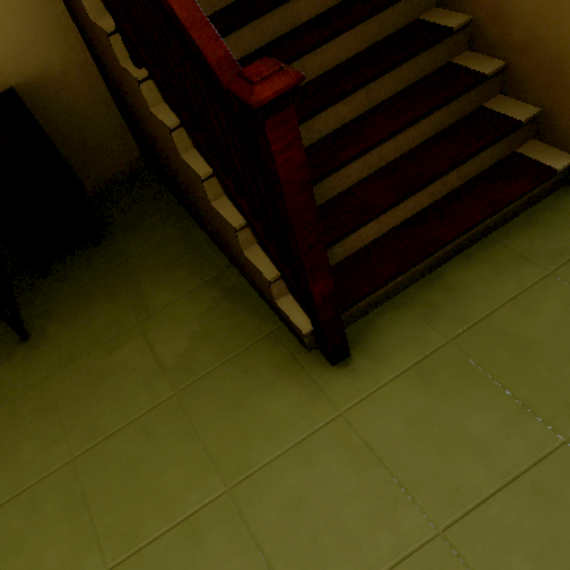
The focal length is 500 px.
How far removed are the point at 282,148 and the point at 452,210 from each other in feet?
3.85

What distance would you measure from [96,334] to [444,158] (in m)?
1.80

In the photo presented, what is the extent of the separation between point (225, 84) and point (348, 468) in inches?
50.4

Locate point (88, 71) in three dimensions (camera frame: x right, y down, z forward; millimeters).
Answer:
(-1152, -1236, 2889)

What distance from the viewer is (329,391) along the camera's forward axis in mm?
1953

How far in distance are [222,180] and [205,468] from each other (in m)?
1.10

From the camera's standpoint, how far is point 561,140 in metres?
2.31

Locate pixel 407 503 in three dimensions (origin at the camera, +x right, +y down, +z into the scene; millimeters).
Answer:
(382, 702, 1630)

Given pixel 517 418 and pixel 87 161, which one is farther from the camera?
pixel 87 161

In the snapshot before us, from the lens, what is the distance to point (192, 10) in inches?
54.4

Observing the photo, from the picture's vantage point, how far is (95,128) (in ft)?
10.1

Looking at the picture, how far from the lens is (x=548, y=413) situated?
174cm

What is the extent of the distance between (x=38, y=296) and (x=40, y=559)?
4.81ft

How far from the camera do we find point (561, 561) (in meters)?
1.45

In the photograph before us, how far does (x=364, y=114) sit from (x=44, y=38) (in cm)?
179

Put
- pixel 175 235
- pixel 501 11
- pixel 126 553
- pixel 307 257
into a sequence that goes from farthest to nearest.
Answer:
pixel 175 235 → pixel 501 11 → pixel 126 553 → pixel 307 257

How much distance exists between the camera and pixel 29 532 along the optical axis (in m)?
1.81

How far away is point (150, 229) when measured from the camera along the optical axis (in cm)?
290

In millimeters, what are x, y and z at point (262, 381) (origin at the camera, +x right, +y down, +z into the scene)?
(-102, 400, 2044)

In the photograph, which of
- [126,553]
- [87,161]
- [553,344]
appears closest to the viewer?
[126,553]

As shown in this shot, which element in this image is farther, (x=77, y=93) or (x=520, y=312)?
(x=77, y=93)

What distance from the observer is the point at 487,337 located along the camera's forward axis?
6.47ft

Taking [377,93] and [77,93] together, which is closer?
[377,93]
